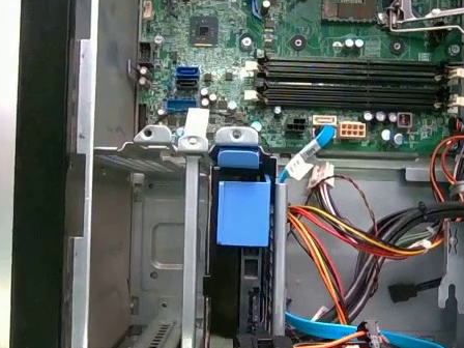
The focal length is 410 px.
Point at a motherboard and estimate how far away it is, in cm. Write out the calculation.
Position in the image: (269, 34)
Edge pixels: (139, 48), (462, 48)
Apparent size = 462 - 139 = 323 px
Physical size ≈ 24.2 cm
Depth = focal length × physical size / apparent size = 410 × 24.2 / 323 = 30.7 cm
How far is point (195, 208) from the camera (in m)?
0.170
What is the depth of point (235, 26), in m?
0.308
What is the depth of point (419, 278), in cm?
32.0
